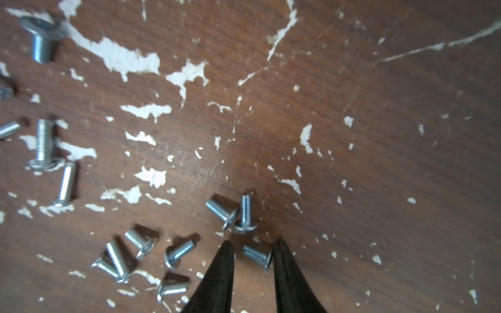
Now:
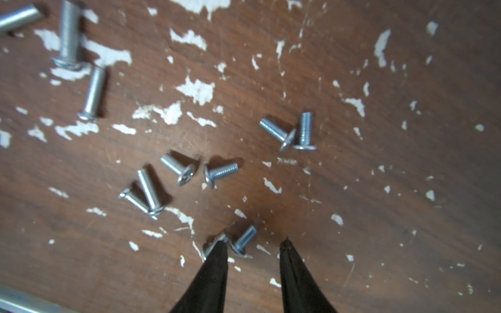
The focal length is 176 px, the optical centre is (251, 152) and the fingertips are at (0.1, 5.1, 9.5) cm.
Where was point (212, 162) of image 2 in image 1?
[170, 235]
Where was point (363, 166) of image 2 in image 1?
[307, 235]
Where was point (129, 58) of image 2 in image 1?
[94, 153]
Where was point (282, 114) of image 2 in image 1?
[227, 194]
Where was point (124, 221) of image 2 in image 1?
[101, 282]
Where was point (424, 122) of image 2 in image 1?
[358, 197]
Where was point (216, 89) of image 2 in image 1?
[168, 175]
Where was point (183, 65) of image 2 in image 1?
[138, 158]
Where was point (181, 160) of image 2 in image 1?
[143, 233]
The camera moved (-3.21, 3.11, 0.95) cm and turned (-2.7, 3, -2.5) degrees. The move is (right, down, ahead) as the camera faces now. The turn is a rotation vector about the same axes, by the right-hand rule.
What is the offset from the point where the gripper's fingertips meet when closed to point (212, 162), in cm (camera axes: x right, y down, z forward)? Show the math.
Match in image 1: (170, 235)
Lens distortion: small, but non-square pixels can throw off triangulation
Depth ≈ 8.9 cm
Right of the camera = (x - centre x) · depth / focal length = (212 - 251) · 8.9 / 176 = -2.0 cm
Down from the camera = (y - centre y) · depth / focal length = (162 - 152) · 8.9 / 176 = 0.5 cm
Offset = (right, down, depth) - fingertips = (-2.0, 0.5, 8.9) - (0.1, 5.1, 9.5) = (-2.1, -4.6, -0.6) cm
Between the fingers? no
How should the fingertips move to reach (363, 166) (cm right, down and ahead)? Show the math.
Match in image 1: (307, 235)
Lens distortion: small
With the camera's turn undone = (307, 235) rotated by (2.7, -3, 2.5) degrees = (293, 226)
Shift in x = 293 - 363 = -70 px
Pixels from centre = 293 - 251 = 42 px
Depth = (focal length · move right - pixels from centre · move ahead) / shift = (176 · (-3.21) - 42 · 0.95) / (-70) = (-564.96 - 39.9) / (-70) = -604.86 / (-70) = 8.6 cm
Right of the camera = (x - centre x) · depth / focal length = (363 - 251) · 8.6 / 176 = 5.5 cm
Down from the camera = (y - centre y) · depth / focal length = (166 - 152) · 8.6 / 176 = 0.7 cm
Offset = (right, down, depth) - fingertips = (5.5, 0.7, 8.6) - (0.1, 5.1, 9.5) = (5.4, -4.4, -0.9) cm
Between the fingers? no
